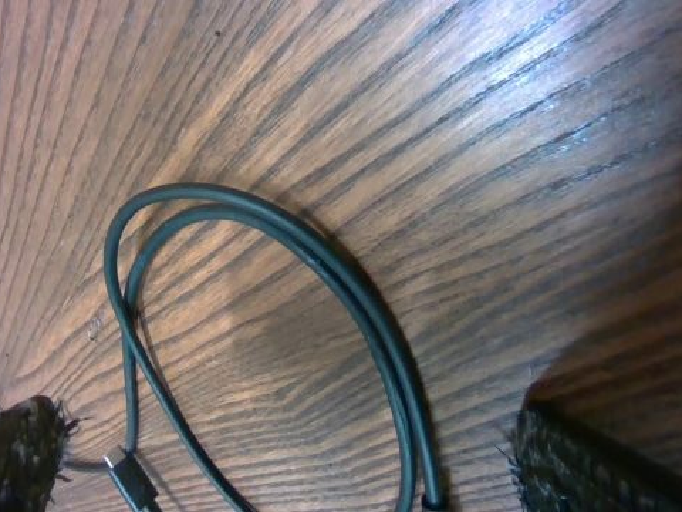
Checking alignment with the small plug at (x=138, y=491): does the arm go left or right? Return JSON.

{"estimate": "left"}

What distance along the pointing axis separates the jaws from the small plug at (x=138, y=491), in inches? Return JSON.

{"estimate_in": 3.0}

